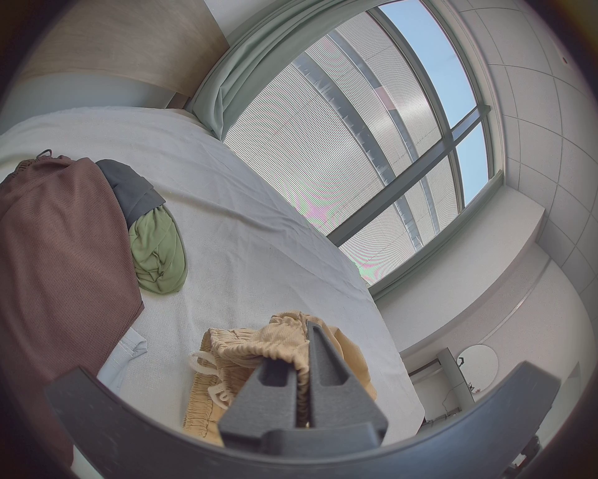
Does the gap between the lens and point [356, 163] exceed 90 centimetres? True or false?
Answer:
True
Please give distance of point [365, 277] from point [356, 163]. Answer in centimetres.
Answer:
134.0 centimetres
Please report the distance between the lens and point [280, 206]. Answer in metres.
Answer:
0.943 metres
